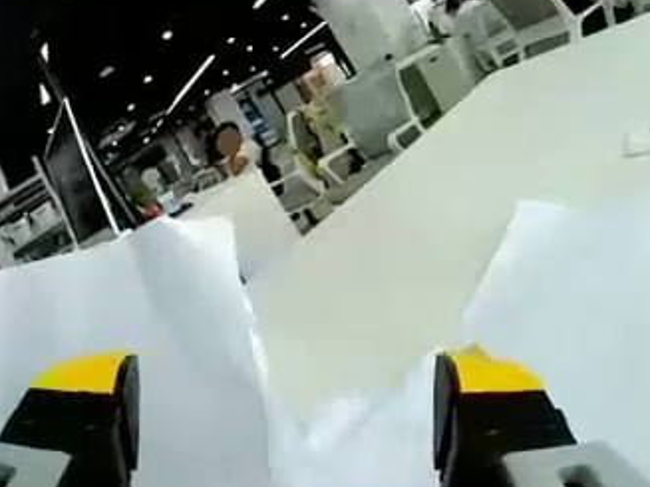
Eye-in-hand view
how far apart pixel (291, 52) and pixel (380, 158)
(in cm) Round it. 300 cm
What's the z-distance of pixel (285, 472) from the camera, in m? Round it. 0.23 m
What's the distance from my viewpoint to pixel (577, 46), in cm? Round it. 69 cm
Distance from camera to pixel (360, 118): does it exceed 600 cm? No
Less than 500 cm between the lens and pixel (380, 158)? Yes
